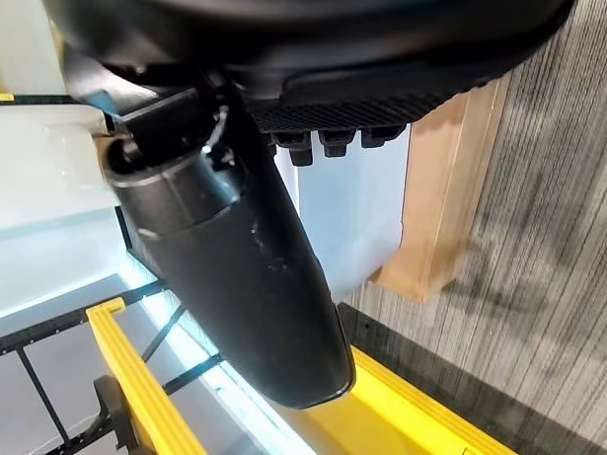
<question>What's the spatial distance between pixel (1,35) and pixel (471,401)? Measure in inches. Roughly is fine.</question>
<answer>87</answer>
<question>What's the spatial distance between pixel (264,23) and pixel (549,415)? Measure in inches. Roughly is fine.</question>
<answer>33</answer>
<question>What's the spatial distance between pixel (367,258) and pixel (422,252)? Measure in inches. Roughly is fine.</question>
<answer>4</answer>
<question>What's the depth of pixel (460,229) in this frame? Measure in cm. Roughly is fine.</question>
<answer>55</answer>
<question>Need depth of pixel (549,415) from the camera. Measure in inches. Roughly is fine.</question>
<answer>23</answer>
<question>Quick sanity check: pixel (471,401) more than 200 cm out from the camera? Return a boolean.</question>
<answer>false</answer>
